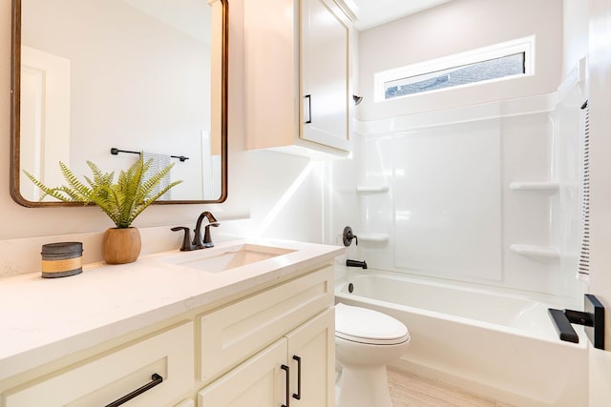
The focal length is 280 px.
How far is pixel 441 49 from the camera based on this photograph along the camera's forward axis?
7.88ft

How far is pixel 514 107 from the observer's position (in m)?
2.12

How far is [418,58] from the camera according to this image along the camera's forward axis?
8.19 feet

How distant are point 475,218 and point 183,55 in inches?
91.6

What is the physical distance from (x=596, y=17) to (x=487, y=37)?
2.19 meters

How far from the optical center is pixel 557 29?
1987mm

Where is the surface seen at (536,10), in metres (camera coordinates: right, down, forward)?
(1.71, -1.43, 2.05)

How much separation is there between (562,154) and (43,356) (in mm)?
2650

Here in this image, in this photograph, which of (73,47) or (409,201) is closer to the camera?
(73,47)

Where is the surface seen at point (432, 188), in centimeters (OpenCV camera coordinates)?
(112, -13, 243)

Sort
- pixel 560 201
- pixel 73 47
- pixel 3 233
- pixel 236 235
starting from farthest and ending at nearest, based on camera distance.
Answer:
pixel 560 201, pixel 236 235, pixel 73 47, pixel 3 233

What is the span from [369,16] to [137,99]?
2.29m

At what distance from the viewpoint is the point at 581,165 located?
5.07ft

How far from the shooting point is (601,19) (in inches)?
19.0

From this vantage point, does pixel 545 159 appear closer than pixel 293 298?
No

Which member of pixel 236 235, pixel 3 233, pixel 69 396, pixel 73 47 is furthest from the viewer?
pixel 236 235

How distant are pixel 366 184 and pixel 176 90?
1.98 meters

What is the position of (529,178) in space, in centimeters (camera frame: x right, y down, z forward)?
(169, -19, 210)

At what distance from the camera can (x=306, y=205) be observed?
200cm

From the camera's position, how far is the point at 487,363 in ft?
5.32

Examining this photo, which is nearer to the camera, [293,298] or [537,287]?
[293,298]

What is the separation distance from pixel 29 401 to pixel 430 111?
108 inches

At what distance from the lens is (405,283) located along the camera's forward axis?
2443mm
